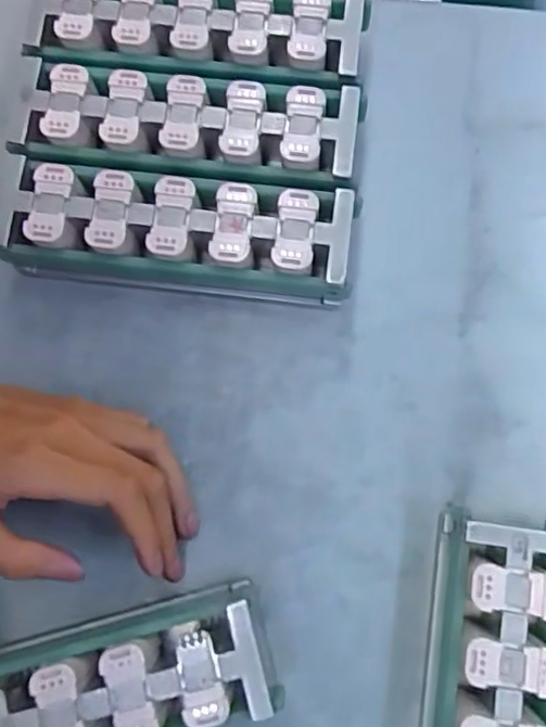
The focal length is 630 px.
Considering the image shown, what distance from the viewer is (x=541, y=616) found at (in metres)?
0.294

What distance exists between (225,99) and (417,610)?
297 mm

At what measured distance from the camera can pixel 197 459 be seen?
1.177ft

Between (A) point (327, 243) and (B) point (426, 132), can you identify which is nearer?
(A) point (327, 243)

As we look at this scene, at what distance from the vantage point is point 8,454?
295 mm

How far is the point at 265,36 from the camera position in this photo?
1.127 feet

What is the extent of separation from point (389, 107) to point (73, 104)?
0.612 feet

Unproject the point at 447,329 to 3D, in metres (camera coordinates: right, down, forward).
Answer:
(0.101, -0.021, 0.361)

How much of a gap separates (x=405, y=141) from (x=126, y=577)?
30.1 cm

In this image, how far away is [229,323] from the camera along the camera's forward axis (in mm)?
367

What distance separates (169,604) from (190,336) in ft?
0.479

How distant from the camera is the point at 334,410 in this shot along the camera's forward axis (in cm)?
35.7

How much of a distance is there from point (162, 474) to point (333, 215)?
162mm

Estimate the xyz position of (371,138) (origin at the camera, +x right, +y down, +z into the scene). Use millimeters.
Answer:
(61, -140, 383)

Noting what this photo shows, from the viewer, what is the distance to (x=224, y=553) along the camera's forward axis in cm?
34.9

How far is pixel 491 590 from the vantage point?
0.971 feet

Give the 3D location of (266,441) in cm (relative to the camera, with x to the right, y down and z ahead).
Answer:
(-0.3, 4.3, 35.8)

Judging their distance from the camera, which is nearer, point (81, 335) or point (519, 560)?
point (519, 560)

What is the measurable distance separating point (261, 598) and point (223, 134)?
0.826ft

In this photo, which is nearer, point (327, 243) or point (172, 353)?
point (327, 243)

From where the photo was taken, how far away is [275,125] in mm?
337
